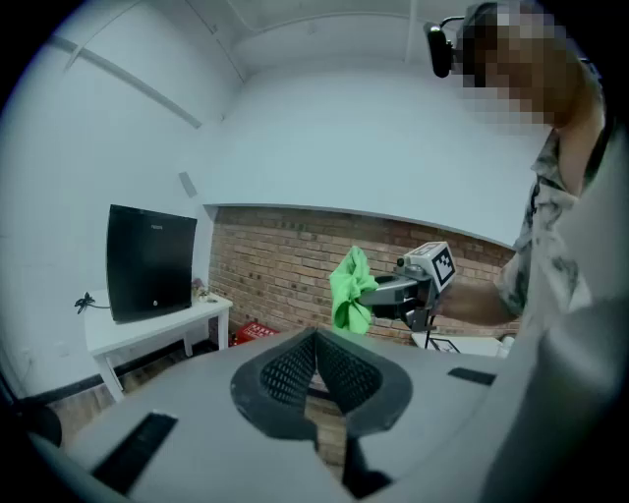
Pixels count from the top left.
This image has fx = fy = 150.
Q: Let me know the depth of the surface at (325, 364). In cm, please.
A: 9.1
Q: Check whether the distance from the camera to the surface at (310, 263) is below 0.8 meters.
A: no
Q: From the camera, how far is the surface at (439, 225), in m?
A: 0.712
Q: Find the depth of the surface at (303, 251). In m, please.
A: 1.007
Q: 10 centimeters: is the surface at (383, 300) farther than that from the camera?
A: yes
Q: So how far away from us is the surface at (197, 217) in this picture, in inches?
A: 41.7
